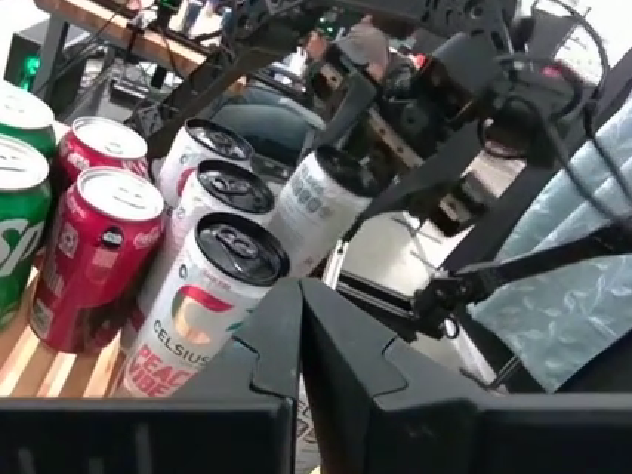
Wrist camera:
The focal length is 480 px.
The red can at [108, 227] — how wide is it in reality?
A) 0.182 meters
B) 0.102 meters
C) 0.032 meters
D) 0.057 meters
D) 0.057 meters

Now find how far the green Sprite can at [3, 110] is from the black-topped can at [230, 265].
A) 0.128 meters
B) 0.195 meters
B) 0.195 meters

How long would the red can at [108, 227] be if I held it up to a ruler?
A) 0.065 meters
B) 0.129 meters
B) 0.129 meters

